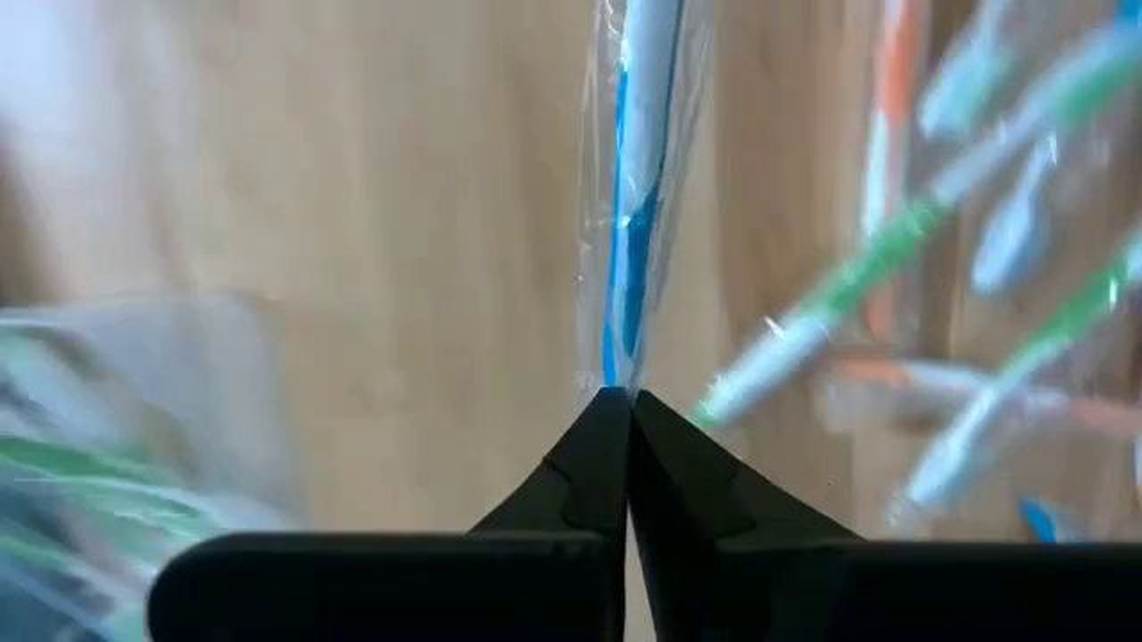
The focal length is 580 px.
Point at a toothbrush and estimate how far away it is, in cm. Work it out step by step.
Location: (648, 34)
Edges: (614, 189), (659, 194)
Size in the image = sqrt((659 - 614)^2 + (194 - 189)^2) = 45 px
Actual size: about 1.7 cm
Distance = focal length * actual size / size in the image = 580 * 1.7 / 45 = 21.9 cm
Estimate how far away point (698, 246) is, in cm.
22.2
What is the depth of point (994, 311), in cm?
21.3
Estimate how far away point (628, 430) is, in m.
0.088
